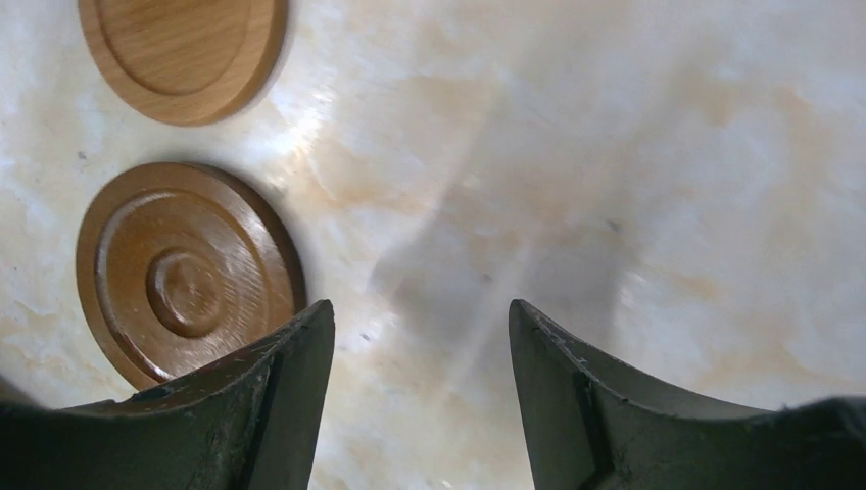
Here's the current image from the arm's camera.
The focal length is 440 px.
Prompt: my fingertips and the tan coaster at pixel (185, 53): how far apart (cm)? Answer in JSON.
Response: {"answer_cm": 13}

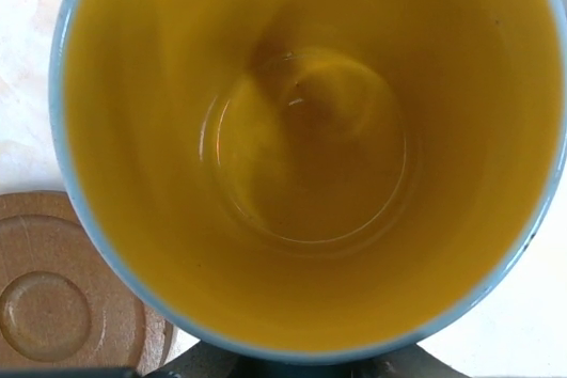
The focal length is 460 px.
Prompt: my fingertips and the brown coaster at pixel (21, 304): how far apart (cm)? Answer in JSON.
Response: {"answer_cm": 13}

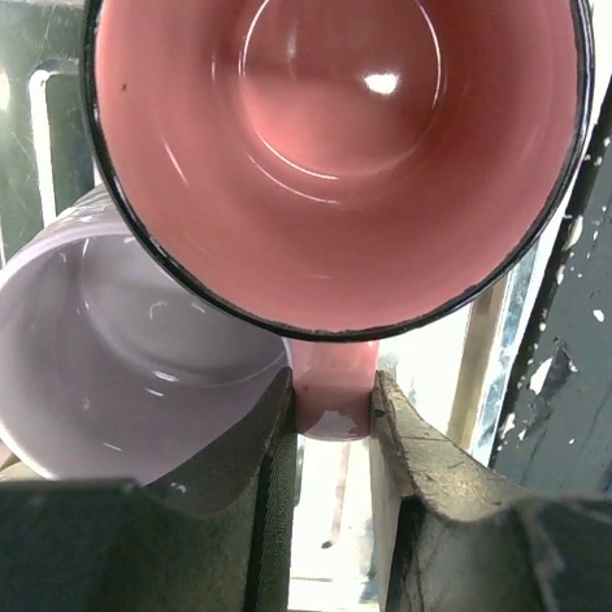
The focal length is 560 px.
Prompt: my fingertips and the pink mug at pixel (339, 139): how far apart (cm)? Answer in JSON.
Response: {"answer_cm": 6}

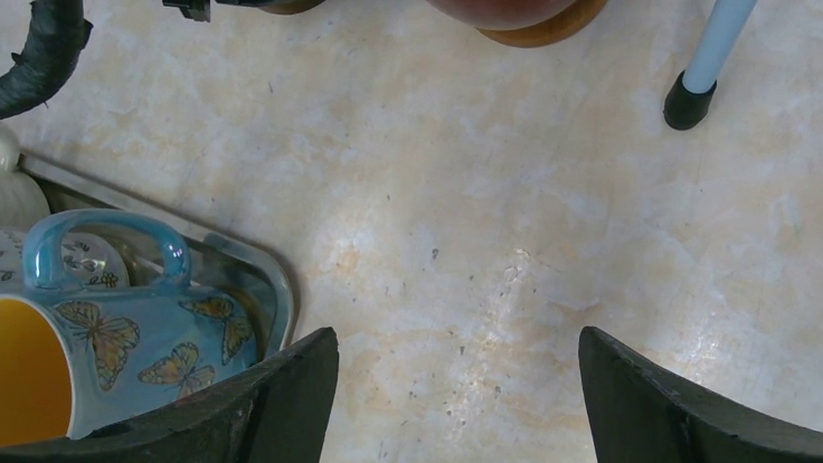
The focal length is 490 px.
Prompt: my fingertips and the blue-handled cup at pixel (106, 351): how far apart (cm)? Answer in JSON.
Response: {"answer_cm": 18}

